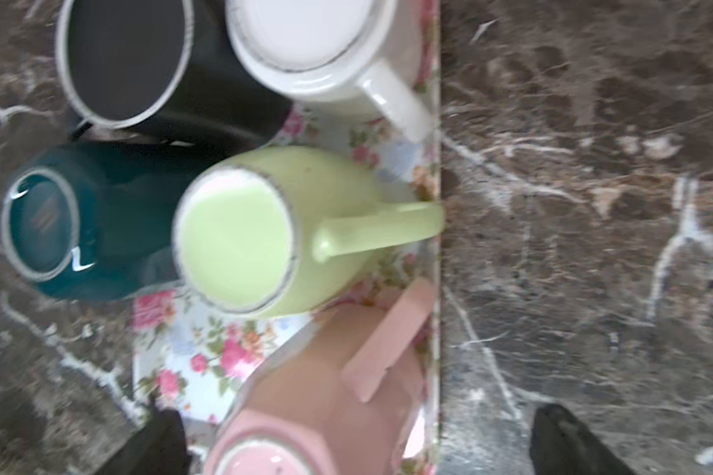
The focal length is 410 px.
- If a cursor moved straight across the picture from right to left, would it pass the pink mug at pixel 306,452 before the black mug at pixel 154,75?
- Yes.
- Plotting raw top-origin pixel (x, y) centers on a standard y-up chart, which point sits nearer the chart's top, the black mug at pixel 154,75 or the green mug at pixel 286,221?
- The green mug.
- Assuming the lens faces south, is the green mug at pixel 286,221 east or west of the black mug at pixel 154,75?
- West.
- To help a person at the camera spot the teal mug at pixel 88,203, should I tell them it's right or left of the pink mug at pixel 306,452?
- Left.
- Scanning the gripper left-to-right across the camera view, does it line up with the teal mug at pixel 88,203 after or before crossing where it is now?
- Before.
